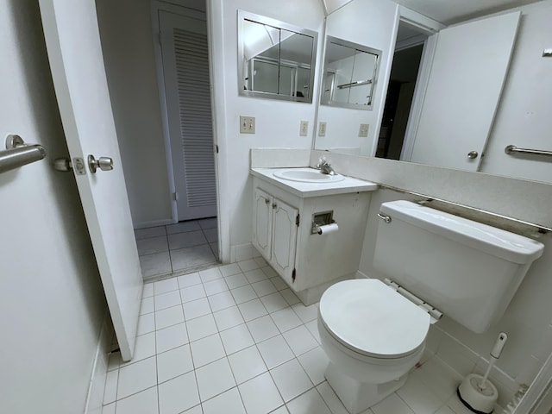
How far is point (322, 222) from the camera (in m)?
1.298
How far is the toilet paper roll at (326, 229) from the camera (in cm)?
122.2
